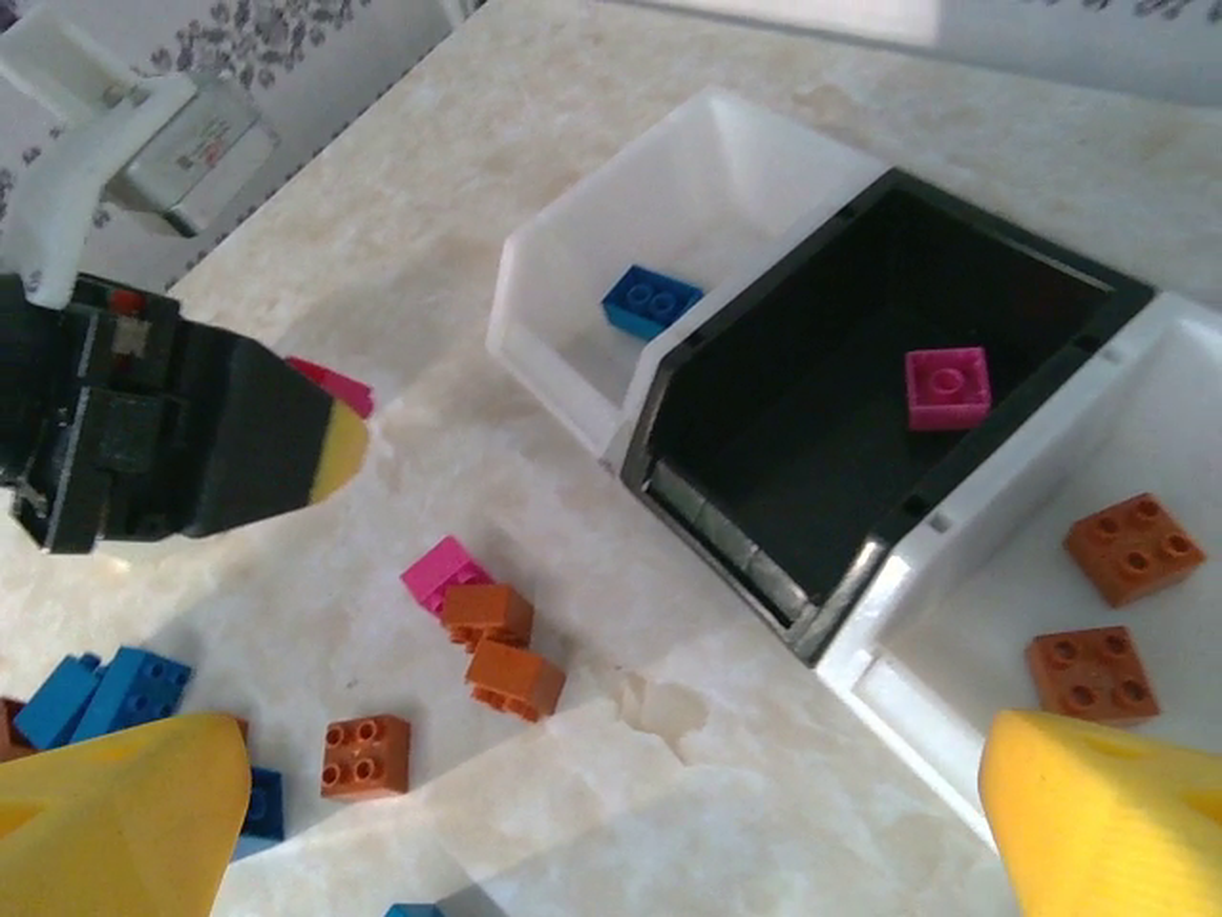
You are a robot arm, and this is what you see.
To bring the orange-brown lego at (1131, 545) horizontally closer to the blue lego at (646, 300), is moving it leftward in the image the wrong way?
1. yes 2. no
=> 2
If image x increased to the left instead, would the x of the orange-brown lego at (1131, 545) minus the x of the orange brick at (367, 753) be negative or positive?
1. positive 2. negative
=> 2
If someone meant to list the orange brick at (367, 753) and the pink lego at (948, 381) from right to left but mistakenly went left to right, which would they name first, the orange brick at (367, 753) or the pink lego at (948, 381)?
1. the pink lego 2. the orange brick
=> 2
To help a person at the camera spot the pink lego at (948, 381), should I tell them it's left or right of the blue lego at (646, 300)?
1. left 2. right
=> 2
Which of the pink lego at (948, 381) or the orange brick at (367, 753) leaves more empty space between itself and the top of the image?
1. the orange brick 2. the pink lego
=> 1
